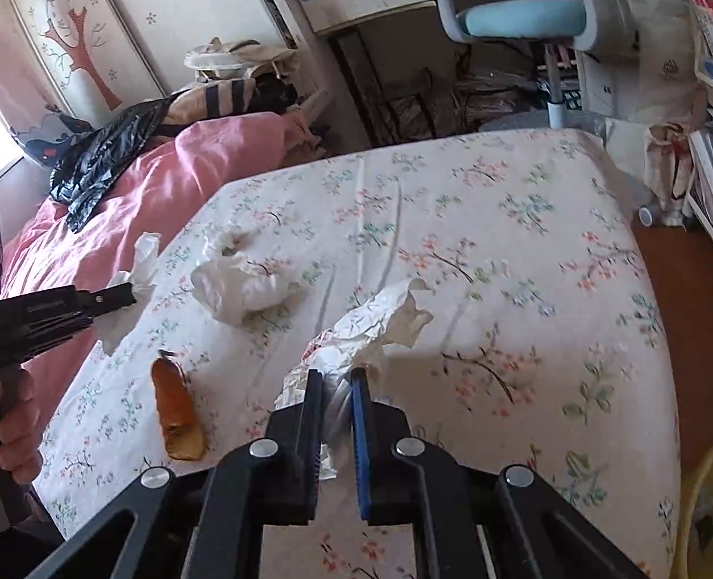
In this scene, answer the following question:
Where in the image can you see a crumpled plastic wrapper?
(377,324)

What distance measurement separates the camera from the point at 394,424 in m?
0.09

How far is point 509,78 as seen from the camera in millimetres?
1121

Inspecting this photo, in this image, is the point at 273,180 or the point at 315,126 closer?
the point at 273,180

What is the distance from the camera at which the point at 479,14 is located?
19.97 inches

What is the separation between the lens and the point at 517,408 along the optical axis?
0.483 ft

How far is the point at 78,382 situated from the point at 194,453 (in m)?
0.23

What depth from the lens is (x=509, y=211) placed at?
9.64 inches

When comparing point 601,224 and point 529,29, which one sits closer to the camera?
point 601,224

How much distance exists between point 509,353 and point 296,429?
0.13 meters

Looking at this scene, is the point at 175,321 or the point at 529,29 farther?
the point at 529,29

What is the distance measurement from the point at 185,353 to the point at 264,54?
96.1cm

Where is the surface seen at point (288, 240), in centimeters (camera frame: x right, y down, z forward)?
(-6.4, -4.7, 32.7)

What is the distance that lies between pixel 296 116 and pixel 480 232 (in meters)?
0.71

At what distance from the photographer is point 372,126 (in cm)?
129.5

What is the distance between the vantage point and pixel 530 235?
0.22m

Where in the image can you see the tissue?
[141, 264]

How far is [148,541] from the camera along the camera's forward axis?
0.04m

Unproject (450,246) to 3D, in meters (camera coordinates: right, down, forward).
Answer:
(0.067, -0.030, 0.243)

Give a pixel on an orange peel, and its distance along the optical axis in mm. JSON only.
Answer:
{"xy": [175, 412], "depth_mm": 199}
